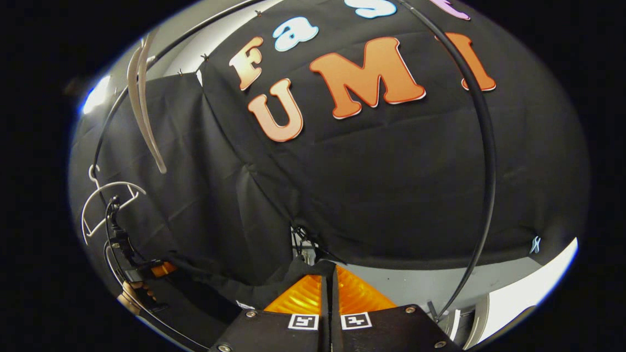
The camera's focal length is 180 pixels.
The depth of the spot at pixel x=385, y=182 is 76.1cm.
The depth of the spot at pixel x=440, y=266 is 83.1cm.
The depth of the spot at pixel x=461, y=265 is 72.8cm.
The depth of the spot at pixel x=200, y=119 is 96.3cm.
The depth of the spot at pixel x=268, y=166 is 112.8cm.
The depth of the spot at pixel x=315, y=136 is 81.2cm.
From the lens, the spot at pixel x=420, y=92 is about 48.8cm away.
